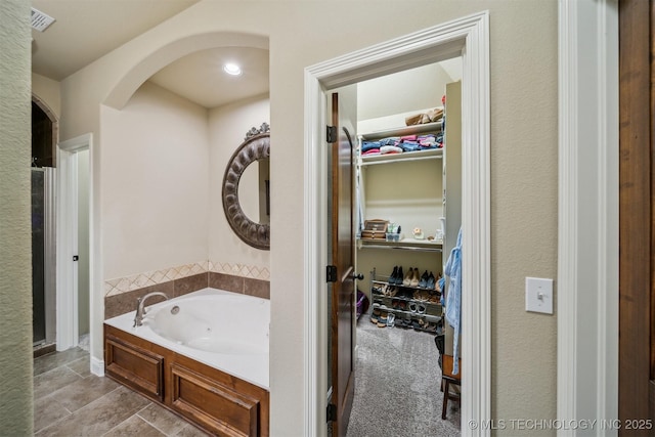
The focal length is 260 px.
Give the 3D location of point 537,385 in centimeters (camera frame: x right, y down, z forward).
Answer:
(72, 57, 90)

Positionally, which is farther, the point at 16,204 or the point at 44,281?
the point at 44,281

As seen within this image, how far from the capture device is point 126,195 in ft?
7.75

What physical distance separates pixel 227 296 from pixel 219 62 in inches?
87.0

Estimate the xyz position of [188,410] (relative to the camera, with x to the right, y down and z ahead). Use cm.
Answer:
(-92, 127, 173)

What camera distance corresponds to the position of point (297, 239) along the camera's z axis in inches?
51.8

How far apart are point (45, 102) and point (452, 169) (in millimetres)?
3653

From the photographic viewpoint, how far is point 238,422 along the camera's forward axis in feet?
5.04

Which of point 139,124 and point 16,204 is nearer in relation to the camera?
point 16,204

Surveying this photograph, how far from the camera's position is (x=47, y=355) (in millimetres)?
2496

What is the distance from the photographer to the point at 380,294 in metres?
3.32

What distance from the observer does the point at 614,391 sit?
0.78m

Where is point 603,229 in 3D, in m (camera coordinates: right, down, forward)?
(0.83, 0.03, 0.79)

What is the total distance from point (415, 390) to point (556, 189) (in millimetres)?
1858

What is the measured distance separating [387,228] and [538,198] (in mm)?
2422

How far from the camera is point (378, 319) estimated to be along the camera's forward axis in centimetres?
324

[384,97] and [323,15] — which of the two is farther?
[384,97]

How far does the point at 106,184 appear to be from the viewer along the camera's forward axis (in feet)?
7.30

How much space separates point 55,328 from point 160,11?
302 cm

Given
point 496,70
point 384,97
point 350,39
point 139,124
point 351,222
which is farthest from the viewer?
point 384,97

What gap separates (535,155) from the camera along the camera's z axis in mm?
898

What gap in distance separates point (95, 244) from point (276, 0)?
7.72ft

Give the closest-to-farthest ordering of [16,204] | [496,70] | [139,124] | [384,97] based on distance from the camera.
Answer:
[16,204]
[496,70]
[139,124]
[384,97]
